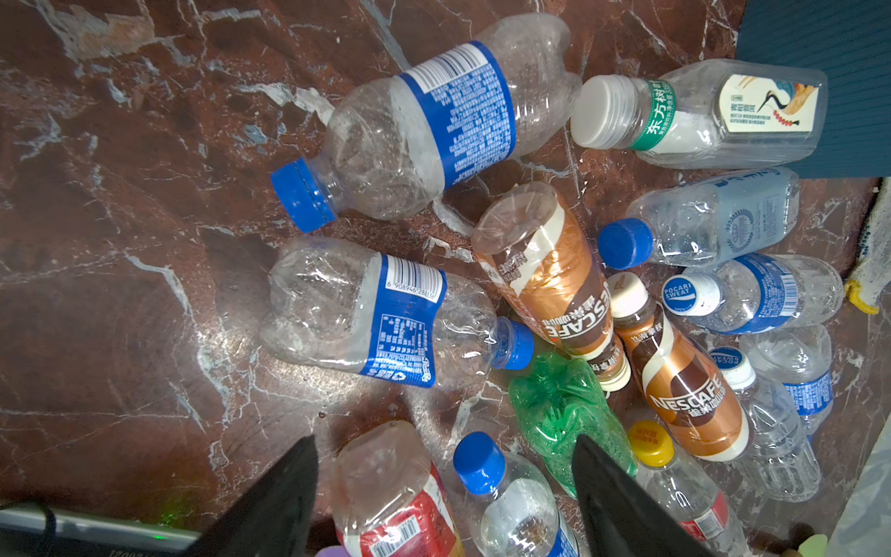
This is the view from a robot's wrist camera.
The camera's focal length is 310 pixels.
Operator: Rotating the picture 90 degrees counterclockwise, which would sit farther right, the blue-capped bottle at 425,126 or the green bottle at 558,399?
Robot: the green bottle
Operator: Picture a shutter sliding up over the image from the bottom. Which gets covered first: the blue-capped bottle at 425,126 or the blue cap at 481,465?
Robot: the blue cap
